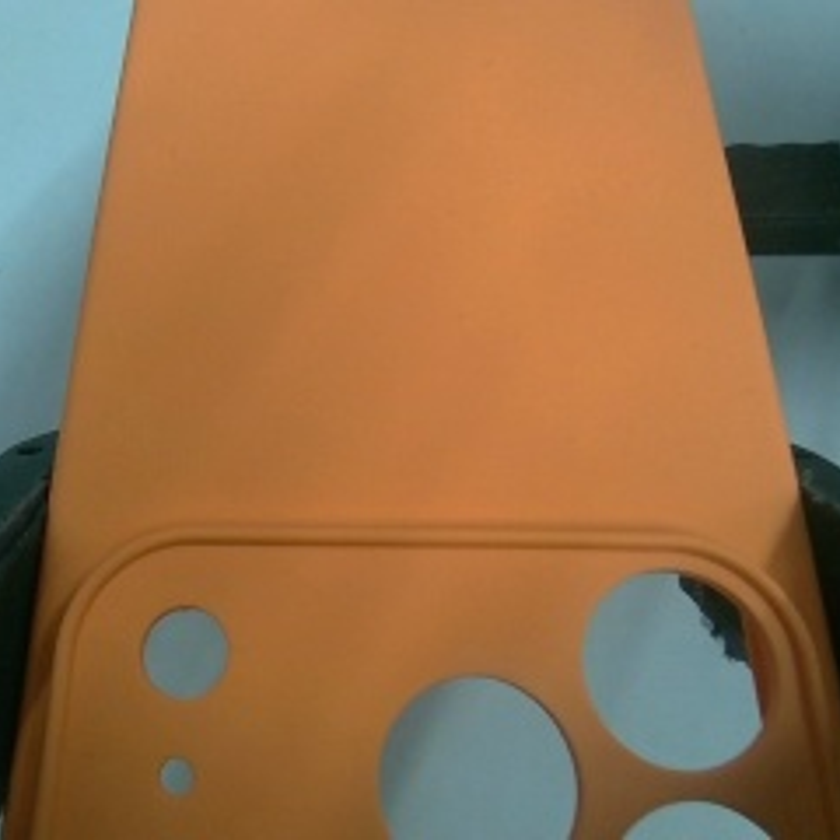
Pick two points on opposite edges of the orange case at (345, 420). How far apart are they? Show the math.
True span ≈ 6.8 cm
Opposite edges: (68, 420), (778, 420)
Span in the image = 778 - 68 = 710 px
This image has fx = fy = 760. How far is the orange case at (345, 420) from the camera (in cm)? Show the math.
Distance from the camera = focal length · true span / span in the image = 760 · 6.8 / 710 = 7.3 cm
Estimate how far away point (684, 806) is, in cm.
15.1
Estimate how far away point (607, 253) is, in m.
0.079
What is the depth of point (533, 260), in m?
0.079
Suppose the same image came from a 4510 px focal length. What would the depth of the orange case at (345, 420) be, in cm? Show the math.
Distance from the camera = focal length · true span / span in the image = 4510 · 6.8 / 710 = 43.2 cm
